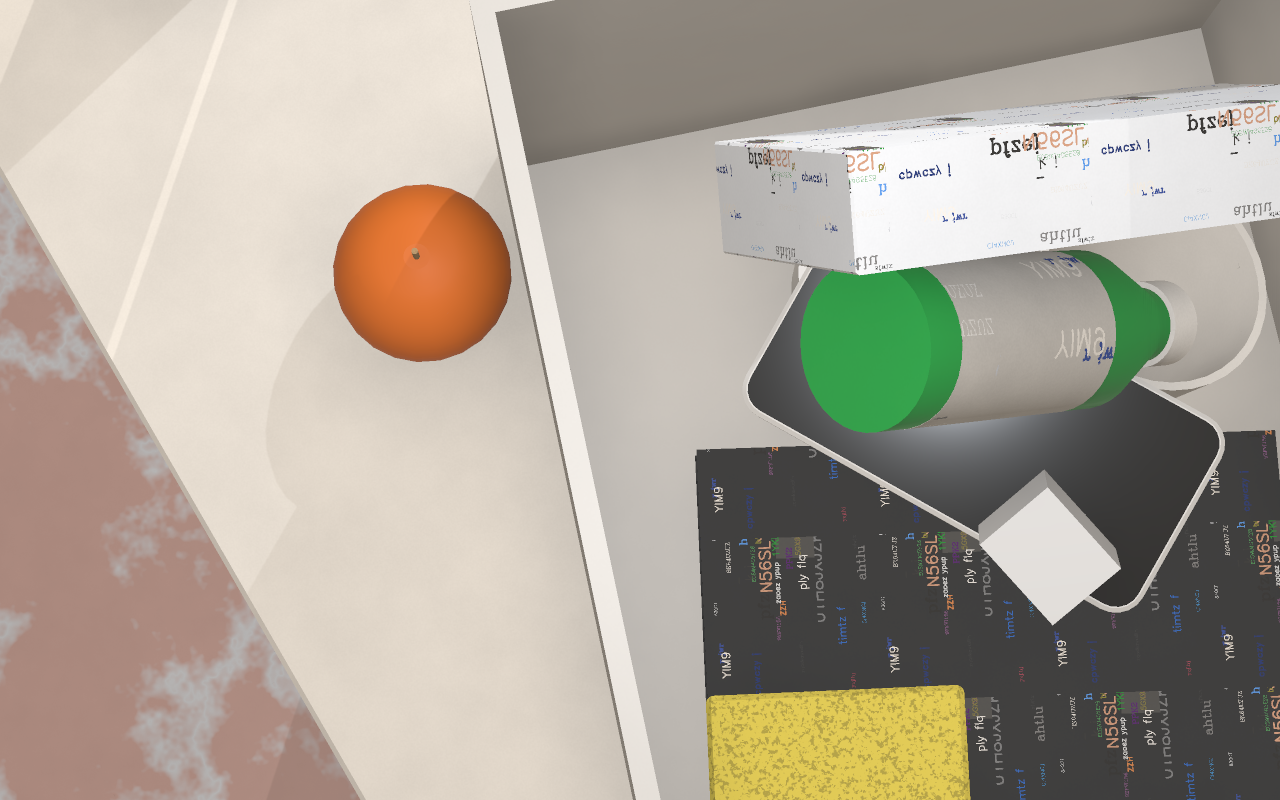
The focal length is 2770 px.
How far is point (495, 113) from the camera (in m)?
0.904
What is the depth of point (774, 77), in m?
1.068
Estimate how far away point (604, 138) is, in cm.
110.7
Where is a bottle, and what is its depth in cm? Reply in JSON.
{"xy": [986, 339], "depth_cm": 86.3}
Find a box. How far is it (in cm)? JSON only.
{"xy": [1003, 179], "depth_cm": 83.9}
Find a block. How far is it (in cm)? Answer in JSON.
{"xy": [1048, 547], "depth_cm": 92.7}
